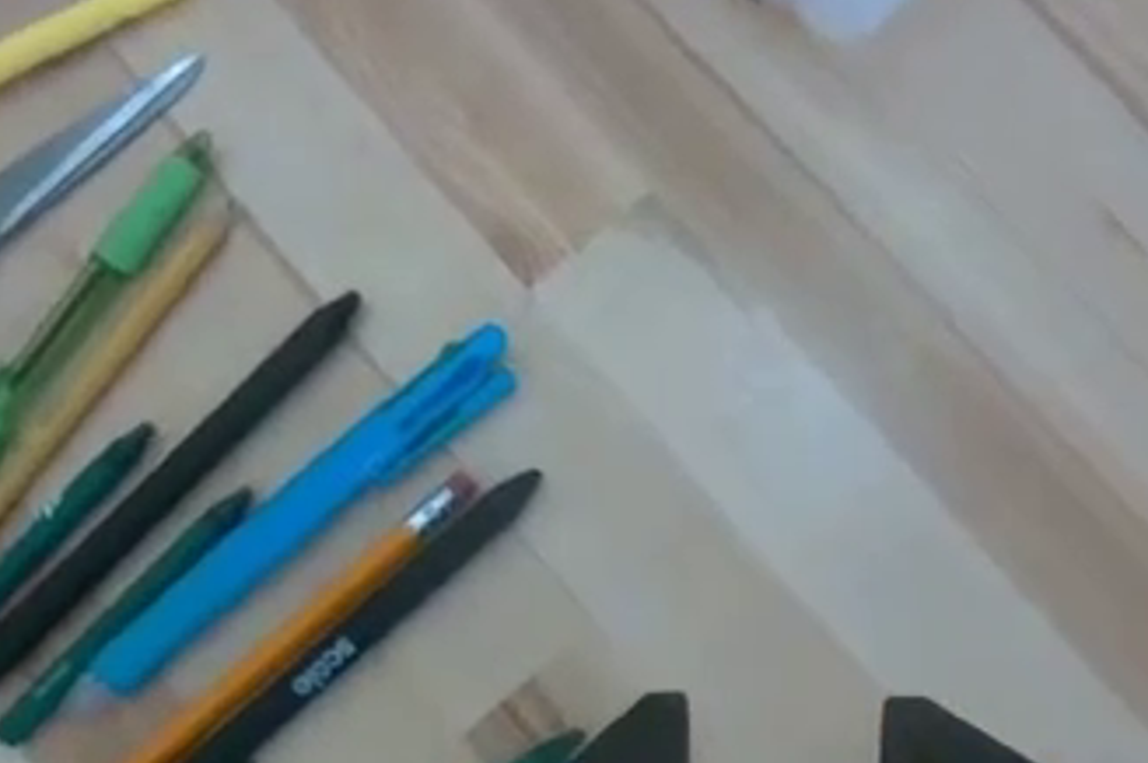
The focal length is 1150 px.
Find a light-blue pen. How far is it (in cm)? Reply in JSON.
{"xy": [460, 383], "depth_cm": 29.4}
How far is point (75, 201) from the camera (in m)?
0.31
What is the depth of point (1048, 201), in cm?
30.7
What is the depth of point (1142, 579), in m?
0.29
